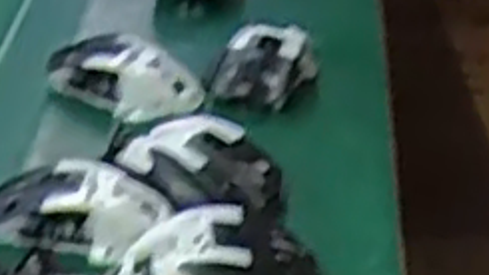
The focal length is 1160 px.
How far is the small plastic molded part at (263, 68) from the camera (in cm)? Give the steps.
Opposite edges: (211, 72), (318, 72)
Real size ≈ 8.0 cm
Size in the image = 318 - 211 = 107 px
Distance from the camera = focal length · real size / size in the image = 1160 · 8.0 / 107 = 86.7 cm
